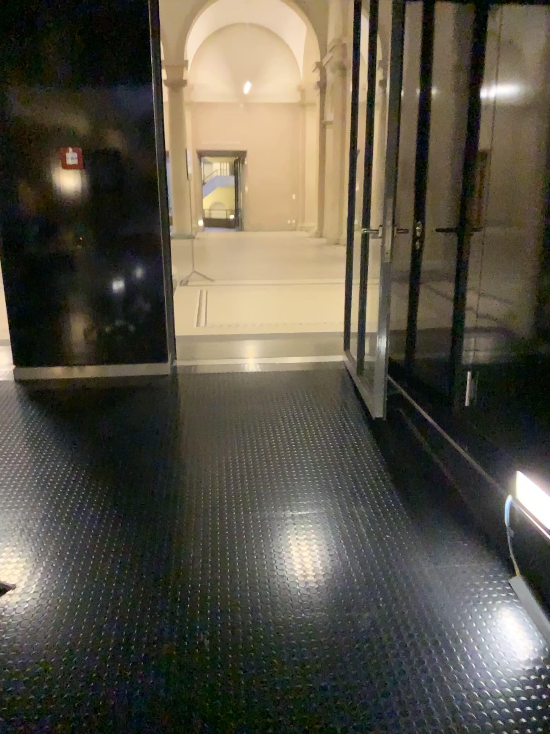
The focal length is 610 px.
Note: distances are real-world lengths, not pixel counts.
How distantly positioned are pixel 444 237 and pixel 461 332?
0.66 meters

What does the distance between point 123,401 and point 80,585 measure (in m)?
1.82

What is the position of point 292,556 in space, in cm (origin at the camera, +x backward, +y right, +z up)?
(-240, 7, -77)

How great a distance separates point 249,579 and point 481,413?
68.2 inches

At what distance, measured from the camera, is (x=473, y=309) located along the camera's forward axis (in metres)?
3.31

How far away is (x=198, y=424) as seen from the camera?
354 cm

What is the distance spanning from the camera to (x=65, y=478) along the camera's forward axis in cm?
296

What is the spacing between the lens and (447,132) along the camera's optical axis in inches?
141

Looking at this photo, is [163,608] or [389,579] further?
[389,579]

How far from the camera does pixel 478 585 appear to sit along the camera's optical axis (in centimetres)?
224

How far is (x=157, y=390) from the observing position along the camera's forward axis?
409cm

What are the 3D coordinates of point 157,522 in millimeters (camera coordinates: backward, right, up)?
(-2619, -497, -696)

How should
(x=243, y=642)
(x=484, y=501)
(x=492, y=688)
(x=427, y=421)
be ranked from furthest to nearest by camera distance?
(x=427, y=421)
(x=484, y=501)
(x=243, y=642)
(x=492, y=688)

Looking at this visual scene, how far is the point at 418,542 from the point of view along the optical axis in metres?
2.48

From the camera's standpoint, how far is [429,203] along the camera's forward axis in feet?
12.3

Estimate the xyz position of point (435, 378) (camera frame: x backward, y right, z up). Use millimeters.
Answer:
(-3639, 960, -116)

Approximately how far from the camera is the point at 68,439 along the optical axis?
3.39m

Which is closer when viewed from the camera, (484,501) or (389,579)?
(389,579)

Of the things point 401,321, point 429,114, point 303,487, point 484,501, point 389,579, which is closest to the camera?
point 389,579

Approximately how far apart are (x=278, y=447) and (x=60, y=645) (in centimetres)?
156

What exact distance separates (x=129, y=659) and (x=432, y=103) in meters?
3.21

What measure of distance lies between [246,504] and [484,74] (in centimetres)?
235

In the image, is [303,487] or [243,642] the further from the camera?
[303,487]
